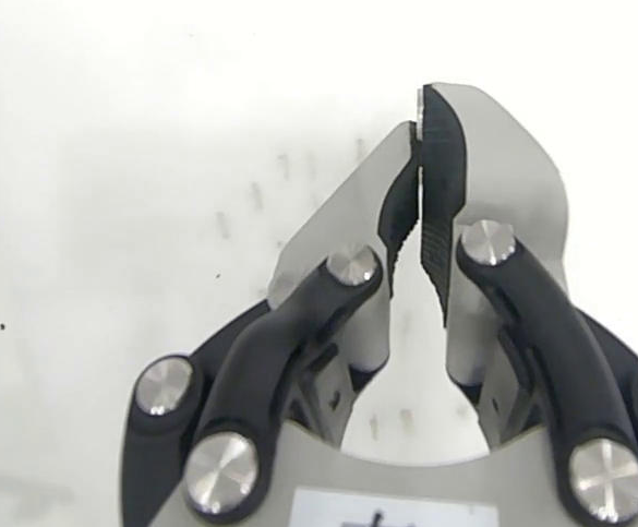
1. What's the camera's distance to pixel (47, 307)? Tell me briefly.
18.1 centimetres.
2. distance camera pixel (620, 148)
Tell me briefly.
Somewhere near 16.9 centimetres.
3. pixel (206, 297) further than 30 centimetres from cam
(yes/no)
no
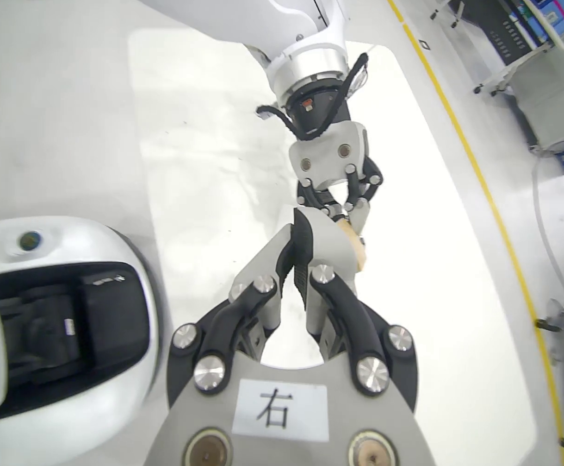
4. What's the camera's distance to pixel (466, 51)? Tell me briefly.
207.8 centimetres.
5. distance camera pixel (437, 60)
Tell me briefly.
Somewhere near 185.6 centimetres.
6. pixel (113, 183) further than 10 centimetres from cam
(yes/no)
yes
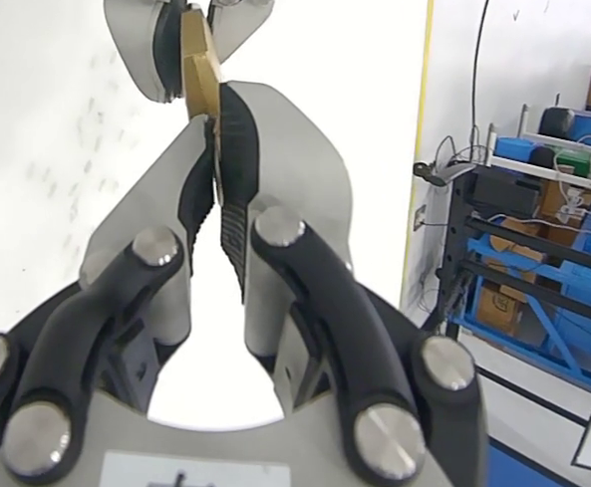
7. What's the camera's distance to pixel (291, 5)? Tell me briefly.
33.5 centimetres.
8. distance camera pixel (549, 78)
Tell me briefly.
Somewhere near 378.1 centimetres.
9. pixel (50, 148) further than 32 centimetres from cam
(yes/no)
no
